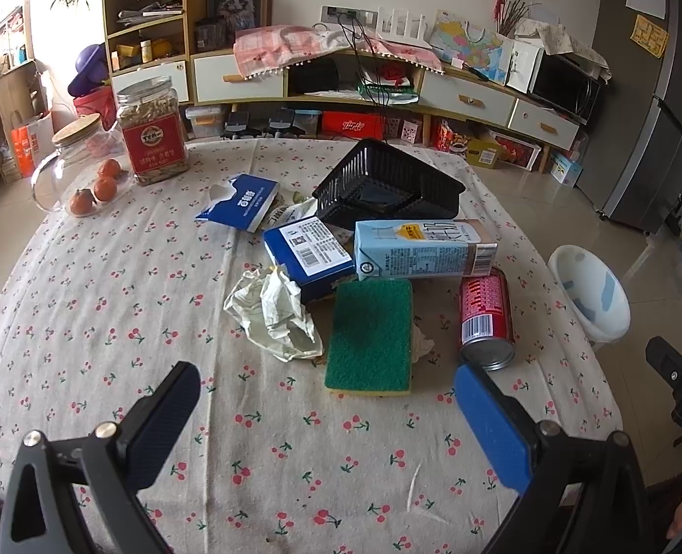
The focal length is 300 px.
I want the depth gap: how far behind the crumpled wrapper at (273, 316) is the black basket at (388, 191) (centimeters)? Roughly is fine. 4 cm farther.
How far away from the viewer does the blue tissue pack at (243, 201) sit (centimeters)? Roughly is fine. 31 cm.
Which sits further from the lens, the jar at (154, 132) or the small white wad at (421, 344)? The jar is further.
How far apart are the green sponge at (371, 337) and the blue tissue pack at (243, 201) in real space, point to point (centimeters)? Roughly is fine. Roughly 20 cm.
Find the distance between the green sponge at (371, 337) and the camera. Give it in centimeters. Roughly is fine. Approximately 21 cm.
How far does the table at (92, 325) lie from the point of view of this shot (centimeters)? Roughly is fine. About 22 cm from the camera.
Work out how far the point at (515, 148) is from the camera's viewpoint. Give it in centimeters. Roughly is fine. The point at (515, 148) sits about 129 cm away.
